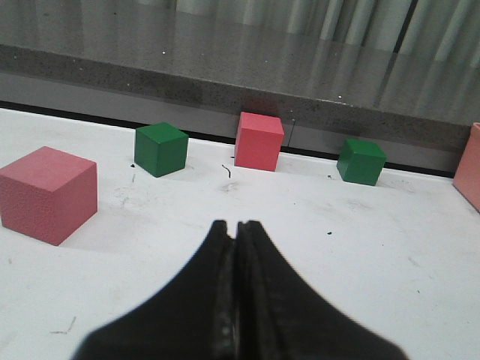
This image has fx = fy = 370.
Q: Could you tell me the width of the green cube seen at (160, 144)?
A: 2.5 in
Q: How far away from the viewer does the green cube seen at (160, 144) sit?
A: 17.2 in
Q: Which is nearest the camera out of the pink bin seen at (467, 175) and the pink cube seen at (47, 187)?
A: the pink cube
